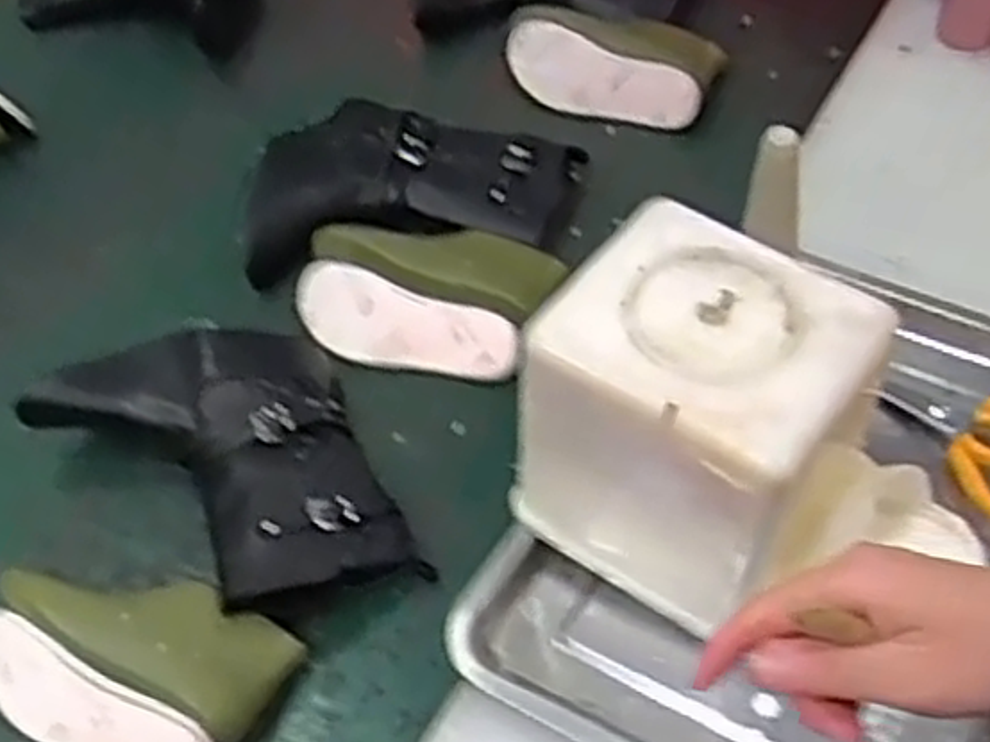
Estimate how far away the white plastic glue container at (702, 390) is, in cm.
64.2
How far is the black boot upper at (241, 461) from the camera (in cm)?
77.2
